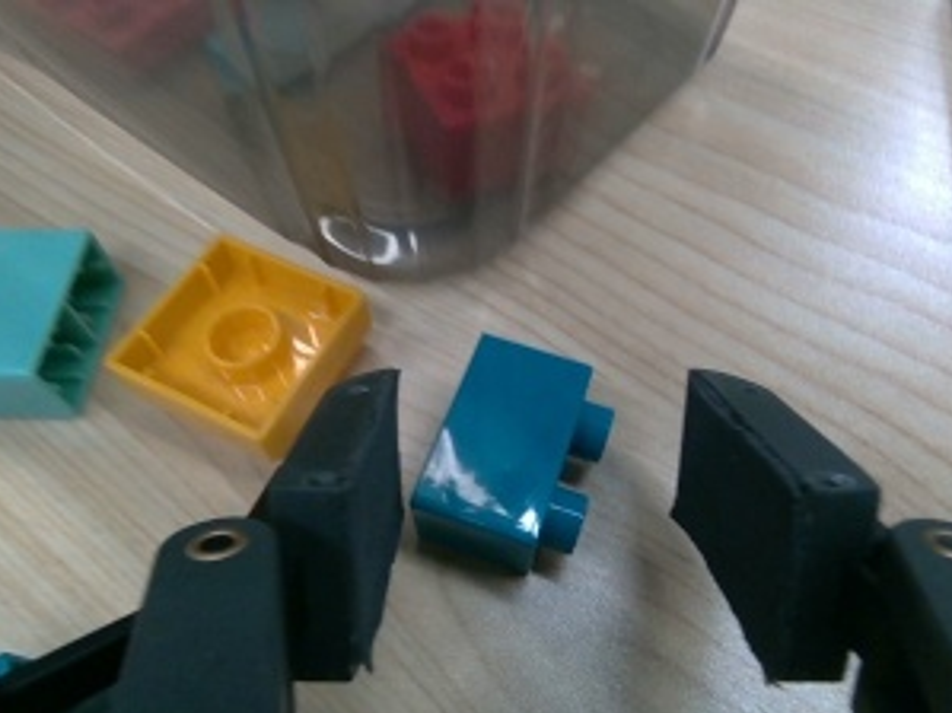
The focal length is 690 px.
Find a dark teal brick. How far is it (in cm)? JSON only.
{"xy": [504, 456], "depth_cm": 10.2}
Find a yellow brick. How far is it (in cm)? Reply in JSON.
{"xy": [240, 338], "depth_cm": 12.2}
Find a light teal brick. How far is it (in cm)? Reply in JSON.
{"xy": [17, 323], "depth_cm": 11.5}
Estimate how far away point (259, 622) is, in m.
0.056
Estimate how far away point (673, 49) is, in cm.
14.1
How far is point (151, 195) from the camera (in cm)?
15.0
